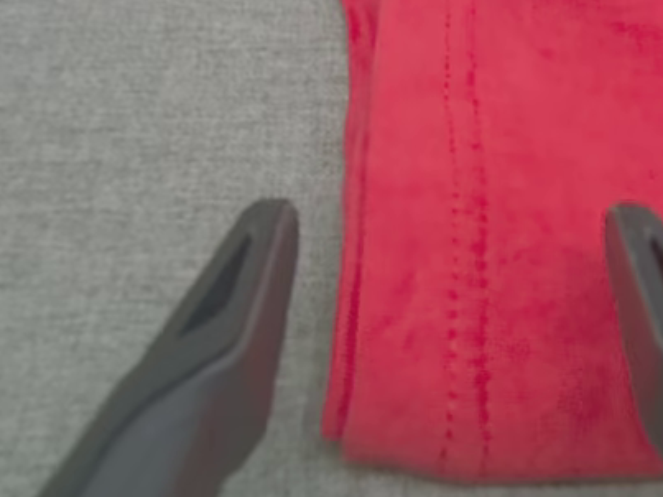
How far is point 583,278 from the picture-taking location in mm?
117

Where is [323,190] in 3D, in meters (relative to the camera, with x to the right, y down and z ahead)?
(-0.001, -0.010, 0.138)

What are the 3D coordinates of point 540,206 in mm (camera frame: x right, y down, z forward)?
(33, -6, 124)

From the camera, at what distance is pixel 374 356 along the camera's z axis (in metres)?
0.11

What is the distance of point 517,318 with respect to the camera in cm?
11.5

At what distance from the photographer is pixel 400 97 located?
0.14 metres

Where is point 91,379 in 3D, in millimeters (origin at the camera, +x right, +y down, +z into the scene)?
(-32, 18, 121)

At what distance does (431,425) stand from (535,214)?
37mm

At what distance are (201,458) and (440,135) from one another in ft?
0.24

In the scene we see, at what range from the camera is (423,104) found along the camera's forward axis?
136 millimetres

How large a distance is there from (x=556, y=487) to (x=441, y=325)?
2.7cm

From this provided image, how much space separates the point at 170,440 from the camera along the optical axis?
76 mm

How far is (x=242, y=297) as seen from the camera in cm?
8.9

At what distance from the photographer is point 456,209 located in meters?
0.12

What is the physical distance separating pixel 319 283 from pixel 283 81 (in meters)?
0.05

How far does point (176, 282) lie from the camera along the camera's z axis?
12.9 centimetres

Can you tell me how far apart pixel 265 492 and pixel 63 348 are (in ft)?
0.12
